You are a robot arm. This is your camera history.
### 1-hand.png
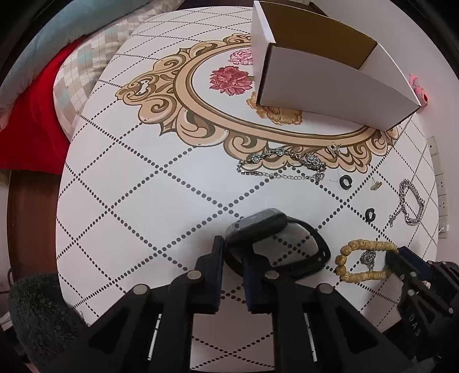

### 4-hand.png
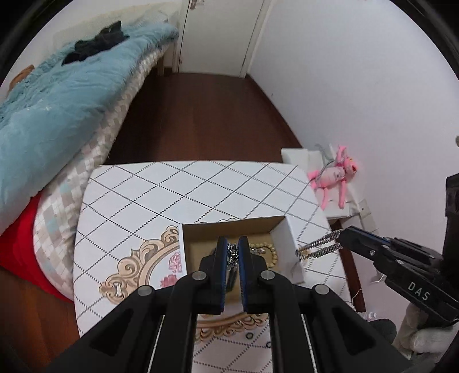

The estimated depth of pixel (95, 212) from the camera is 270 mm.
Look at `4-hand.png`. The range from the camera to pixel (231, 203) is 358 mm.
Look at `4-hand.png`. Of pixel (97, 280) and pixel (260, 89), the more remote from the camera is pixel (260, 89).
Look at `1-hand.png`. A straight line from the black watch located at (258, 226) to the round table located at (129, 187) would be 110 mm long.
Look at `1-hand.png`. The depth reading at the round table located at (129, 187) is 133 mm.
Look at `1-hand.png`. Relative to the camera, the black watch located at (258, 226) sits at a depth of 107 mm.
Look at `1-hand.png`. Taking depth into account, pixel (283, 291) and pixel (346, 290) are 113 mm apart.
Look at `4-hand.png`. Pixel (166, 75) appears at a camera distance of 1576 mm.
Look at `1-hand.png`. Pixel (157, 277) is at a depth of 121 mm.
